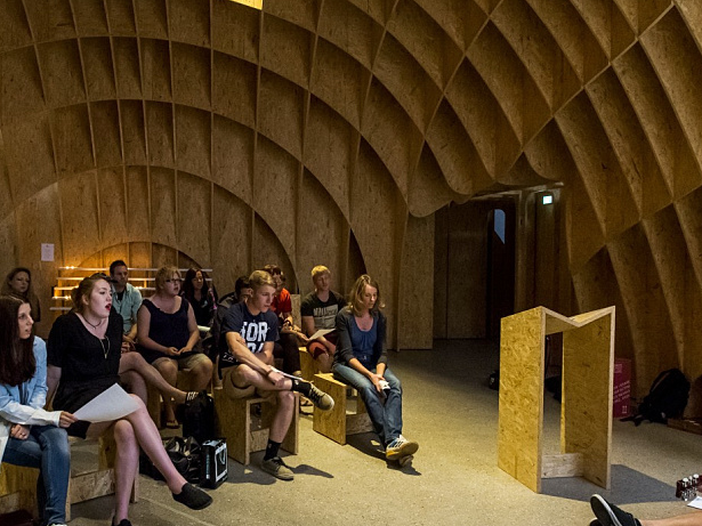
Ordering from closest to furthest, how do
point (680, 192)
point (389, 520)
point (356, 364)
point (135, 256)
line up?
point (389, 520) → point (356, 364) → point (680, 192) → point (135, 256)

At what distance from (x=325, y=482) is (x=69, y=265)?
1046 centimetres

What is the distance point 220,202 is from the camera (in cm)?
1528

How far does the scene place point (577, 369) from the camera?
6773mm

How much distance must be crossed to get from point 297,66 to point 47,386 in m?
9.39

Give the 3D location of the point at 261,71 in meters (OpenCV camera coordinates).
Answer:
(-1.77, -3.76, 13.94)

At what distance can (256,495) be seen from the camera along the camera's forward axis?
5.91 metres

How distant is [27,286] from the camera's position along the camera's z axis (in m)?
9.13

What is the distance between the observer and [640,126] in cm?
904

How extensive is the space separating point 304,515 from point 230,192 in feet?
34.2

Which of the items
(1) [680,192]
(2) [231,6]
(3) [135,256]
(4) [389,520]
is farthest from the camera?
(3) [135,256]

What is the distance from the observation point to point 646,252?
10387 mm

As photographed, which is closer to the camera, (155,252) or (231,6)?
(231,6)

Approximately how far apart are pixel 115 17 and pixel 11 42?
1910mm

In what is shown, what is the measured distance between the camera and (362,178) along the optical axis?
46.9 feet

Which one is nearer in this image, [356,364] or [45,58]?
[356,364]

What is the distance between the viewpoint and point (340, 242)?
1488cm

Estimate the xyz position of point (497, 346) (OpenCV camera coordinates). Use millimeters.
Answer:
(3063, 1765, 15470)

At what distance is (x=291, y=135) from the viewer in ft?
46.9

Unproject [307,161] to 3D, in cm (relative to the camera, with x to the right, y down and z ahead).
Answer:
(-89, -203, 1429)

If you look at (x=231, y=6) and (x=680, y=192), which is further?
(x=231, y=6)

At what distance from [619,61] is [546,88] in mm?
1475

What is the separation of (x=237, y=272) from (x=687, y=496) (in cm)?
1180
